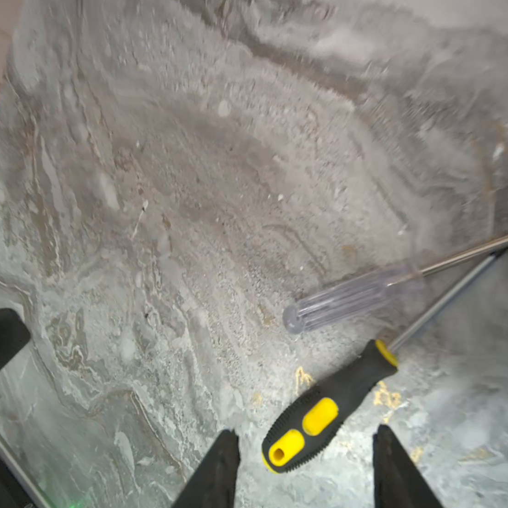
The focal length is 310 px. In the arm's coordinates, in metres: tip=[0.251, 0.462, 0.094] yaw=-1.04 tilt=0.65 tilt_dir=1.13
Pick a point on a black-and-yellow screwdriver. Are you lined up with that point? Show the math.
Black-and-yellow screwdriver: pixel (324, 414)
Spot straight below the gripper: (344, 387)
Gap right in the picture ≈ -0.009 m
Gap up in the picture ≈ -0.012 m
Picture right, in the arm's axes = (cos(yaw), sin(yaw)) = (cos(-1.04), sin(-1.04)) = (0.506, -0.862)
Picture up, in the arm's axes = (-sin(yaw), cos(yaw)) = (0.862, 0.506)
Move = gap right * picture right + gap up * picture up = -0.009 * (0.506, -0.862) + (-0.012) * (0.862, 0.506) = (-0.015, 0.002) m
Goal = tip + move = (0.251, 0.462) + (-0.015, 0.002) = (0.236, 0.464) m
Length of the move = sqrt((-0.015)^2 + 0.002^2) = 0.015 m
Lined up (within 0.02 m)? 0.015 < 0.02, so yes
